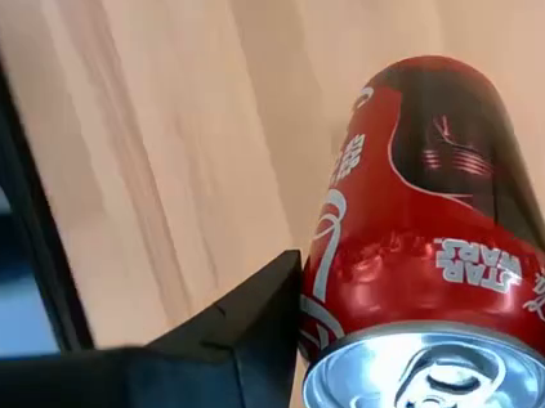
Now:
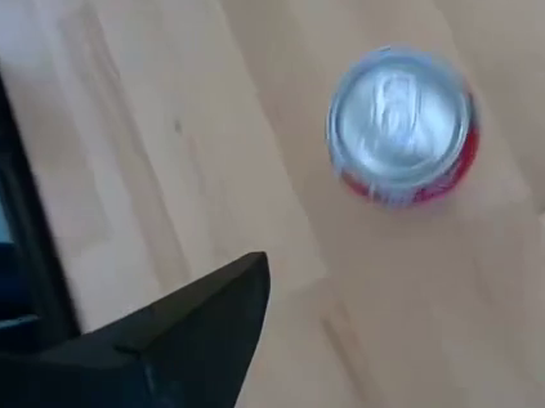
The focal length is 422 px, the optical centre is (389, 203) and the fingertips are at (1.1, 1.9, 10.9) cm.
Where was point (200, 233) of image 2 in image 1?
[196, 247]
